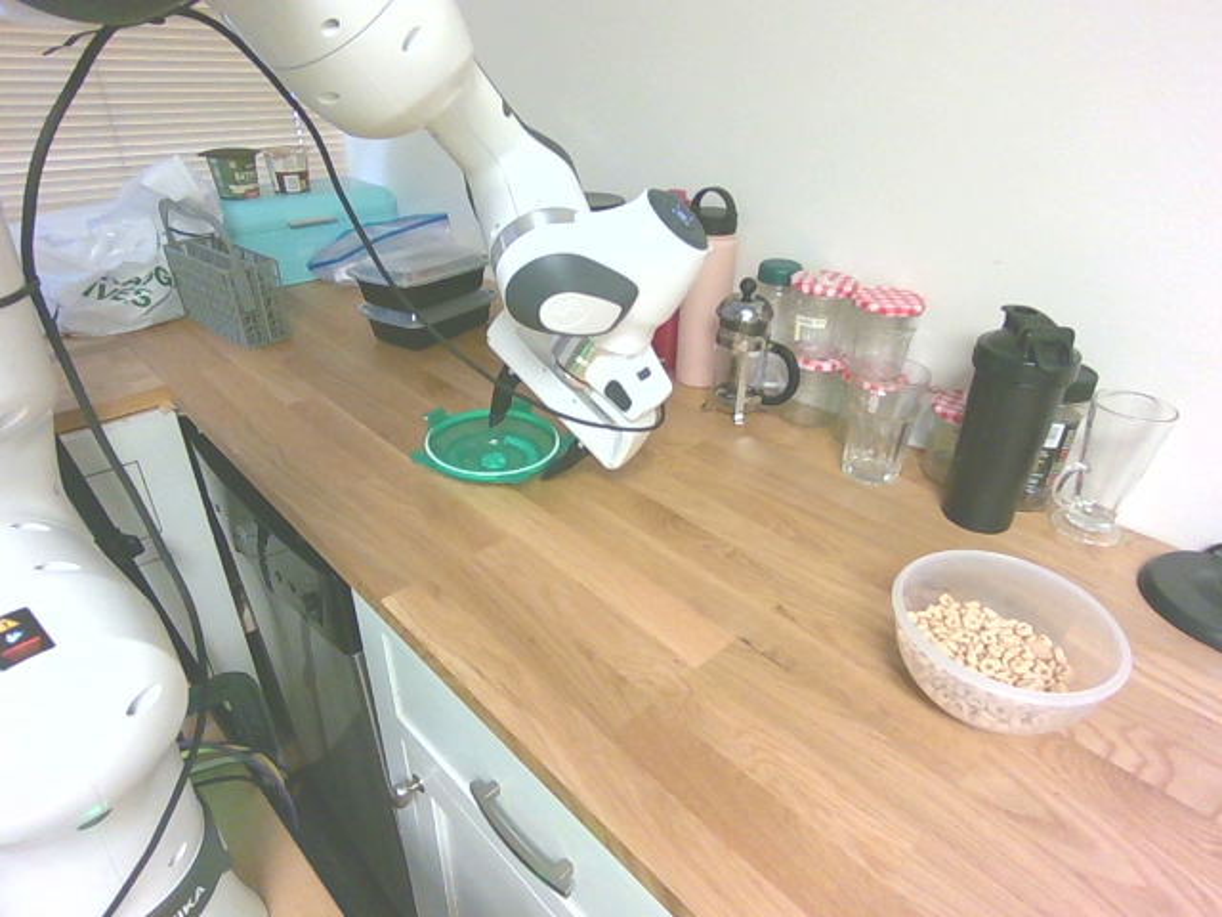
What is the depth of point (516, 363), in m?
0.775
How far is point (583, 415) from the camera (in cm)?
75.2
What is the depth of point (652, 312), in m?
0.647
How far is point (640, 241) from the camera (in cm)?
59.5
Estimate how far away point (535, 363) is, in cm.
76.0
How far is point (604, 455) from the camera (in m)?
0.758
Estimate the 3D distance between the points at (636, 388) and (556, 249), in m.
0.175
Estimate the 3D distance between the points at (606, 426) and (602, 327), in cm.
14.0
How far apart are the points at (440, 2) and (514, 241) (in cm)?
20.2
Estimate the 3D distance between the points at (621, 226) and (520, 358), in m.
0.219
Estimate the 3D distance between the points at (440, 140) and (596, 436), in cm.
30.8
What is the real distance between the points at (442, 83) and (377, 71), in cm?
3.9
